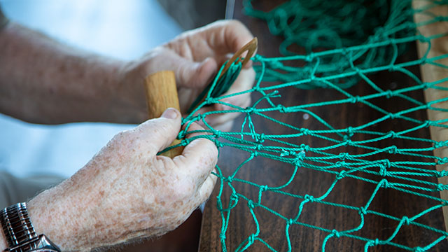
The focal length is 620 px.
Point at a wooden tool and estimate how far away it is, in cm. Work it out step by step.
Pixel: (162, 100)
Edges: (157, 72), (173, 157)
Span in the image = √((173 - 157)² + (157 - 72)²) = 86 px
Physical span ≈ 10.5 cm
Distance = focal length · physical span / span in the image = 620 · 10.5 / 86 = 75.7 cm
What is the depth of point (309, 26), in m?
0.975
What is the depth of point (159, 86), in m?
0.751
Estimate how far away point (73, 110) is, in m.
1.024
